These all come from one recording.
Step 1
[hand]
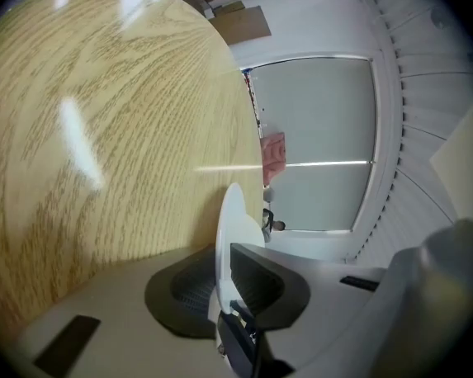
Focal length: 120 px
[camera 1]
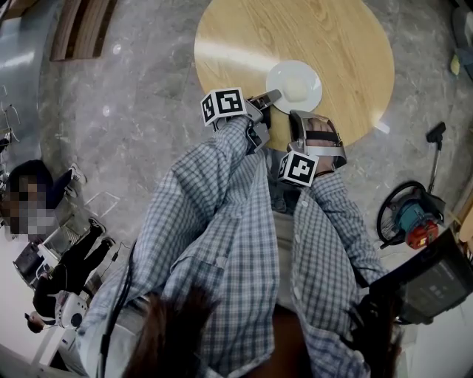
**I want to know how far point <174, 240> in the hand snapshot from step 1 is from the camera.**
7.4 cm

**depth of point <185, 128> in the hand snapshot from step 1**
8.1 cm

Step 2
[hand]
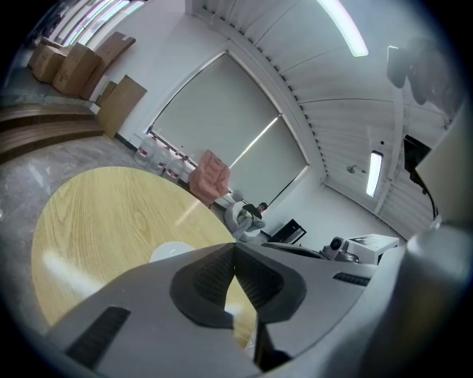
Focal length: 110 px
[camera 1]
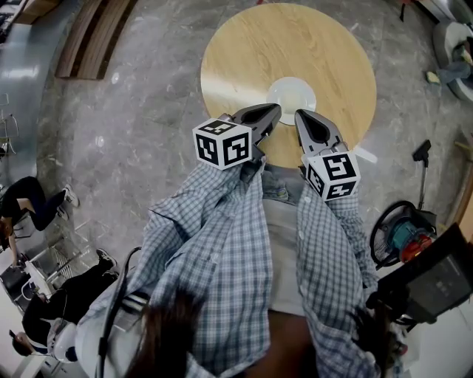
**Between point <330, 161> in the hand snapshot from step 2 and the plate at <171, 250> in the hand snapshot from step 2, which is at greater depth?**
point <330, 161> in the hand snapshot from step 2

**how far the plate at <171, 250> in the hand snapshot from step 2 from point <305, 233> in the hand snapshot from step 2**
320.3 cm

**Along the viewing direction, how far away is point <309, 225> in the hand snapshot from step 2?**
267.1 cm

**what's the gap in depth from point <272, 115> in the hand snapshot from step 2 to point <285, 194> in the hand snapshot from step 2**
85.7 cm

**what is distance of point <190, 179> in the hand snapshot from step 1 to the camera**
8.9 cm

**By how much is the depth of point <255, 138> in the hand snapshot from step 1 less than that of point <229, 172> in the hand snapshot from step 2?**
175.9 cm

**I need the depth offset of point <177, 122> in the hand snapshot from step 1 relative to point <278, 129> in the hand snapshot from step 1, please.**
-172.3 cm

